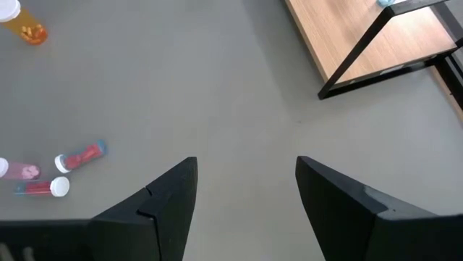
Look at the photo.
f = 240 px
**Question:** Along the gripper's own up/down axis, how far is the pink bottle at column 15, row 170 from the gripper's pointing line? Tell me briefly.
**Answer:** Just 0.105 m down.

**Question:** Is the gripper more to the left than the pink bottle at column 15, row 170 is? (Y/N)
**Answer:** N.

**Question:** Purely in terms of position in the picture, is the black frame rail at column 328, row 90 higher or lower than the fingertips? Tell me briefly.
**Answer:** The black frame rail at column 328, row 90 is higher in the picture.

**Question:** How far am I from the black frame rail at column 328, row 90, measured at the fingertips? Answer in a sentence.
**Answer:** I'd put it at 0.268 m.

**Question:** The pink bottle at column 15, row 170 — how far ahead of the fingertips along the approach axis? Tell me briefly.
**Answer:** Still 0.174 m.

